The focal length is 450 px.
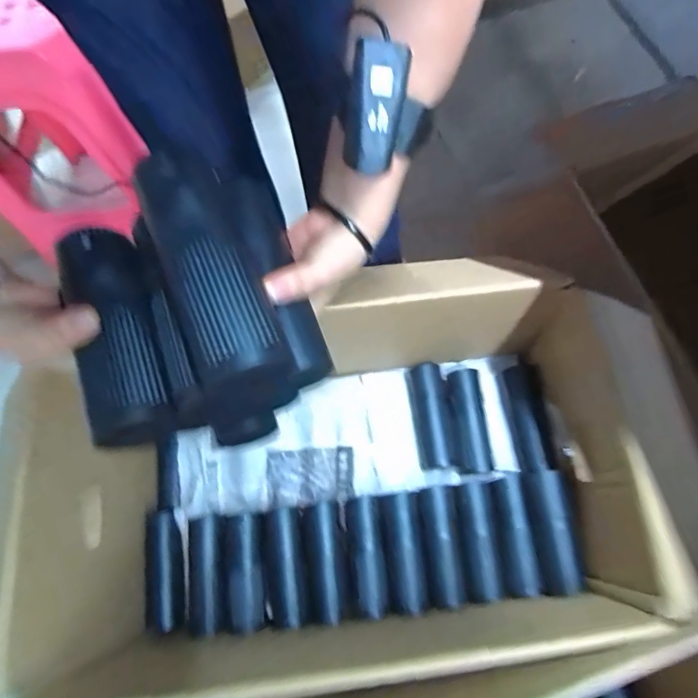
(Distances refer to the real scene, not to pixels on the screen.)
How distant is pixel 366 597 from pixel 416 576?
76 mm

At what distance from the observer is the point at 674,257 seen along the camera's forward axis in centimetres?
102.0

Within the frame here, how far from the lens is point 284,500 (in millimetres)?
704

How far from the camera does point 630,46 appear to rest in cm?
102.8

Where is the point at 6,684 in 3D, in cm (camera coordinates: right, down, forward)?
(-33.3, 33.1, 44.6)

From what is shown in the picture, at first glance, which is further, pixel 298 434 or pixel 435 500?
pixel 298 434

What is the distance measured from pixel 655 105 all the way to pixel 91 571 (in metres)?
1.392

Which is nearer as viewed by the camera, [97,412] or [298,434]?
[97,412]

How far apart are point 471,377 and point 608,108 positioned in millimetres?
869

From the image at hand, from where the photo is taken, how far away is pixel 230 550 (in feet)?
2.140

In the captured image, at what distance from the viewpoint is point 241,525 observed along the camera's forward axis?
657mm

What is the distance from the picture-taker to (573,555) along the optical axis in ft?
1.845

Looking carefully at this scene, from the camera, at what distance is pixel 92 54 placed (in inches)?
18.59

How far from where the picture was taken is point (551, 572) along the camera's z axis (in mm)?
569

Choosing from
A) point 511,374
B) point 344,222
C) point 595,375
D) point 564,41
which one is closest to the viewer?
point 344,222

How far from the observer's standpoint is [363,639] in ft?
1.953

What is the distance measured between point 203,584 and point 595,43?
1422mm

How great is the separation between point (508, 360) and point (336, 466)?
32.7cm

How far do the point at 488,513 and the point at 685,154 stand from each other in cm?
93.5

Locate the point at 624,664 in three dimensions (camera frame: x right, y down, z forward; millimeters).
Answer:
(274, 314, 403)

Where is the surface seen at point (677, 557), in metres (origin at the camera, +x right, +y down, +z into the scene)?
(0.336, 0.214, 0.418)

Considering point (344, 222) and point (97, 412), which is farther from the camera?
point (344, 222)

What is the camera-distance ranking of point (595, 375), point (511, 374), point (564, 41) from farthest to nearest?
1. point (564, 41)
2. point (511, 374)
3. point (595, 375)
